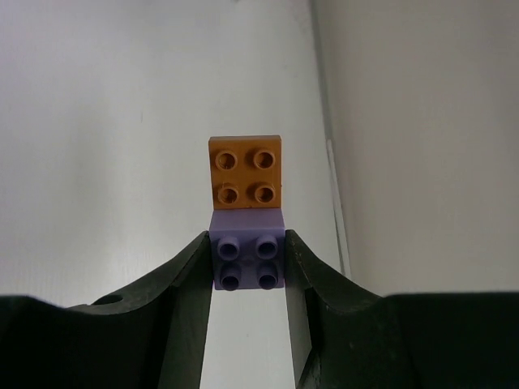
The breadth of the orange lego at x=246, y=162 is about 3.1 cm.
The camera sees the orange lego at x=246, y=162 at a depth of 14.2 cm.
A string stretched from the lilac purple brick at x=247, y=237 to the orange lego at x=246, y=162 would measure 3.3 cm.
From where the picture was taken, the lilac purple brick at x=247, y=237 is about 13.2 cm away.
